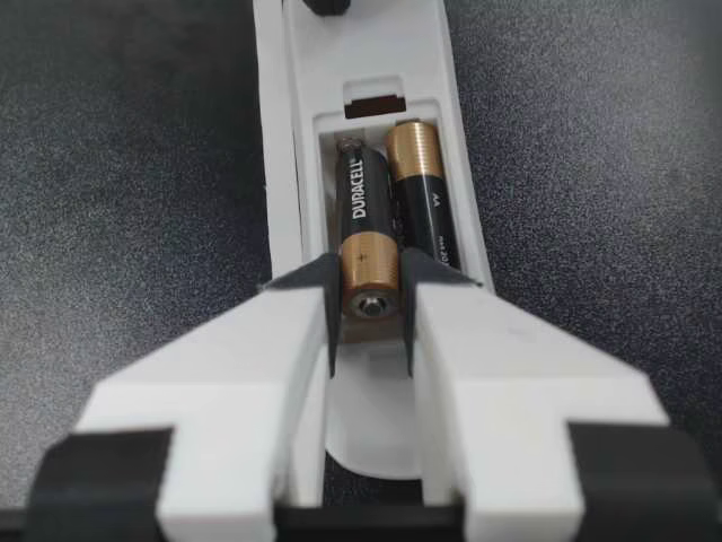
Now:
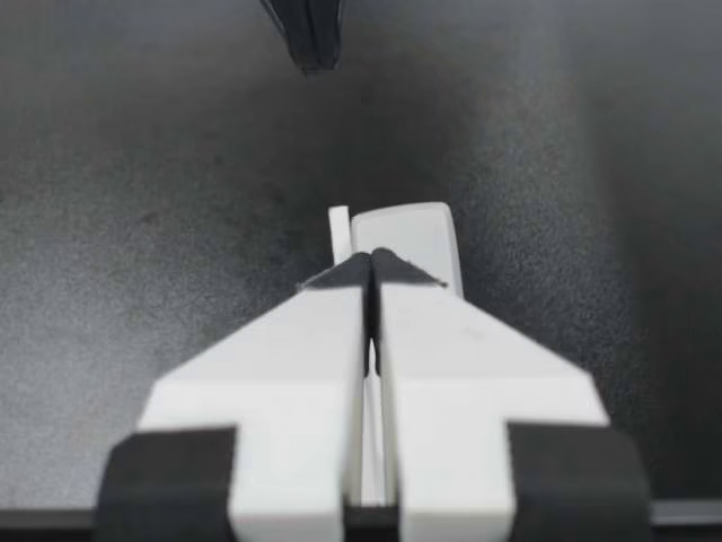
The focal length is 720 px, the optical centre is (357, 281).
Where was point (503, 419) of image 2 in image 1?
on the gripper
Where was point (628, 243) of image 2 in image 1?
[717, 51]
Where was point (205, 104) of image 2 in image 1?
out of view
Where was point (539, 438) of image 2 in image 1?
on the gripper
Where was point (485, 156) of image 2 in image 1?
out of view
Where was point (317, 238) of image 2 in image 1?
[237, 40]
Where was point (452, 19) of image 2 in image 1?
out of view
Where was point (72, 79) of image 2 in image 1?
out of view
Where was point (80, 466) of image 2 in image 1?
out of view
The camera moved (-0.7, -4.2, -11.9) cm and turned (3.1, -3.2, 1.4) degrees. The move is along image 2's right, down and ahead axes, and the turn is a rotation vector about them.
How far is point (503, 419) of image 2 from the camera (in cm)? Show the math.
Match in image 1: it moves with the camera, so can't triangulate
Estimated depth ≈ 6.3 cm
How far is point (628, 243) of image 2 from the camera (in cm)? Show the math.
Match in image 1: (717, 51)
Lens distortion: small
Without the rotation = (717, 51) rotated by (-3.1, 3.2, -1.4) degrees = (757, 78)
Disparity in y = 78 - 243 = -165 px
Pixels from centre = 78 - 281 = -203 px
Depth = (focal length * move down - pixels from centre * move ahead) / disparity = (720 * (-4.2) - (-203) * (-11.9)) / (-165) = (-3024 - 2415.7) / (-165) = -5439.7 / (-165) = 33.0 cm
